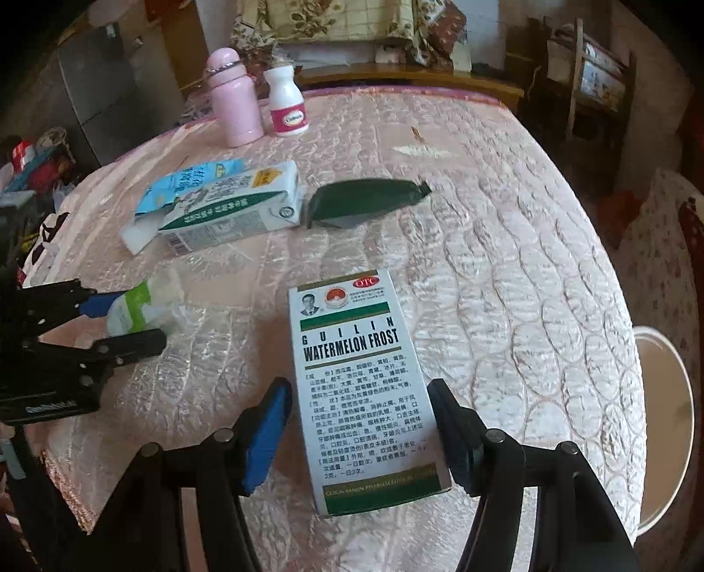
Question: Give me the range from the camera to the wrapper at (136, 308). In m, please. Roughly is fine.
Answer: About 0.14 metres from the camera.

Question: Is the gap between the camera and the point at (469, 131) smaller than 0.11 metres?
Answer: Nope.

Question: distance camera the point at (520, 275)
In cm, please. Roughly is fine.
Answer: Estimated at 15 centimetres.

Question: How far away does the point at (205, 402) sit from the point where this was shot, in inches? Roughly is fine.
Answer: Somewhere near 5 inches.

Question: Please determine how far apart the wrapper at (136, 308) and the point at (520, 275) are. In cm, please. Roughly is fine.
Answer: They're about 26 centimetres apart.

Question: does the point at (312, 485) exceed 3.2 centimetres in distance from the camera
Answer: Yep.

